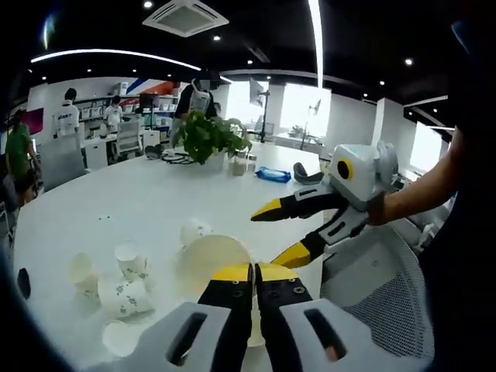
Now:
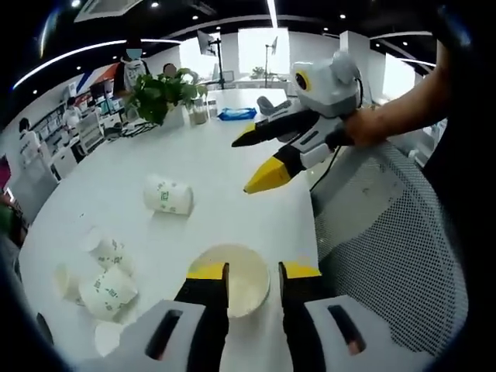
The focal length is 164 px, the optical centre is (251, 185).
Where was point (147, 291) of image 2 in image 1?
[163, 308]
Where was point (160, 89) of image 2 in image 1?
[209, 132]
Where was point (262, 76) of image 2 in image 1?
[300, 136]
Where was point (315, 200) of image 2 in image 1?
[325, 270]
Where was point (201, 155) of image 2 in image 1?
[236, 208]
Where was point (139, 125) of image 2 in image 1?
[180, 154]
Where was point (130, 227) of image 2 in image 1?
[158, 250]
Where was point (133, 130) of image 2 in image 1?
[173, 157]
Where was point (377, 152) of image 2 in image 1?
[385, 237]
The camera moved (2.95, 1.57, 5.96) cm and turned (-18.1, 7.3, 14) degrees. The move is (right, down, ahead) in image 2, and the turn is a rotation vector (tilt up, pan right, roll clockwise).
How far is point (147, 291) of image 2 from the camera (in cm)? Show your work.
In image 1: (163, 308)
Lens distortion: too large to triangulate
Estimated depth ≈ 17.3 cm
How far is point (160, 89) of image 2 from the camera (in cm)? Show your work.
In image 1: (209, 132)
Lens distortion: too large to triangulate
Estimated depth ≈ 51.3 cm
